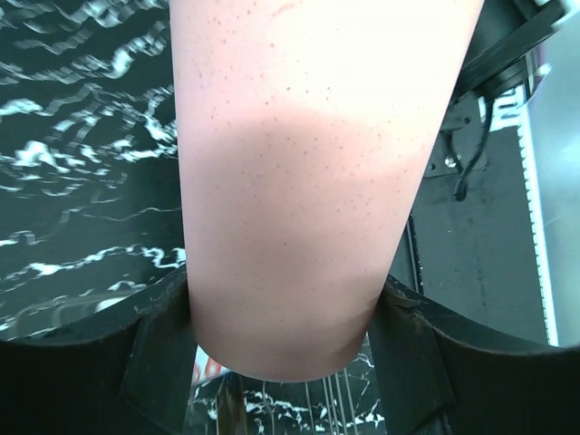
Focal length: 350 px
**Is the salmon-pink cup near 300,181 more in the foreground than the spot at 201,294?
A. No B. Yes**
B. Yes

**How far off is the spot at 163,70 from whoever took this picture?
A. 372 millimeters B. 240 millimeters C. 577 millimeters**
A. 372 millimeters

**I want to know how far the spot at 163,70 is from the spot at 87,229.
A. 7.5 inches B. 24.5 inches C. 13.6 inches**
A. 7.5 inches

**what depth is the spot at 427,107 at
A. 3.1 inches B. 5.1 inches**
A. 3.1 inches

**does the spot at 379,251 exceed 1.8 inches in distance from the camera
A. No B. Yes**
B. Yes

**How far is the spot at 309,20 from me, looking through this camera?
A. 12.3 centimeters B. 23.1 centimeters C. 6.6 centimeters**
C. 6.6 centimeters

